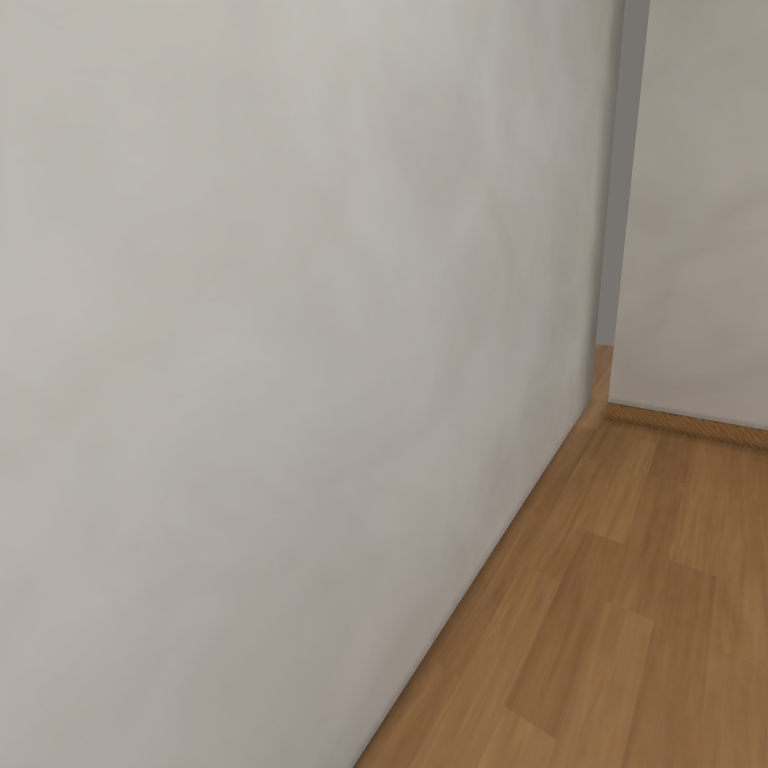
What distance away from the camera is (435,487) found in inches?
43.71

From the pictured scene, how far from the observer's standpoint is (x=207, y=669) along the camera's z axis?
63.5 centimetres

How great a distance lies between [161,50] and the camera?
452mm

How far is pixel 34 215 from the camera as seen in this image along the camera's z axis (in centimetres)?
39.4

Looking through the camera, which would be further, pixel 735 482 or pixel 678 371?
pixel 678 371

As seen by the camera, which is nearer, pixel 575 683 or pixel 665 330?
pixel 575 683

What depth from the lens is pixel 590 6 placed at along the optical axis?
139.5cm

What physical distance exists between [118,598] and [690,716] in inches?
50.50

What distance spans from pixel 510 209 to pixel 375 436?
758 mm

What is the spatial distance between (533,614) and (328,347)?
110.5cm

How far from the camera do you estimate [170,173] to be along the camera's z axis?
1.572ft

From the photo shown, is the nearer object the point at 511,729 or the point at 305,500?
the point at 305,500

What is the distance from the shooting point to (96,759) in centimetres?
52.6

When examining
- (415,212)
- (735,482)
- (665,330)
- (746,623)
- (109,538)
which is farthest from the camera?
(665,330)

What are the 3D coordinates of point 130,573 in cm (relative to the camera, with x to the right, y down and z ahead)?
(-30.6, 22.9, 52.0)

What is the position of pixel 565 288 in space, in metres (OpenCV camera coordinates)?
(0.715, -0.376, 1.696)

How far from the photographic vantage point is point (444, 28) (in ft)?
2.687

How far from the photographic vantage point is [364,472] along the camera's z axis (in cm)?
85.8

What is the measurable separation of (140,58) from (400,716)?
54.68 inches

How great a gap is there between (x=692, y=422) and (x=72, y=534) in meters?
2.298

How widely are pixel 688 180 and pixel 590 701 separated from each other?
70.46 inches

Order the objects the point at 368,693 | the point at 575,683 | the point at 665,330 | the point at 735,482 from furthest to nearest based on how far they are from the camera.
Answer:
1. the point at 665,330
2. the point at 735,482
3. the point at 575,683
4. the point at 368,693

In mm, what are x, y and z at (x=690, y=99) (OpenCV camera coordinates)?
(1102, -1023, 1547)
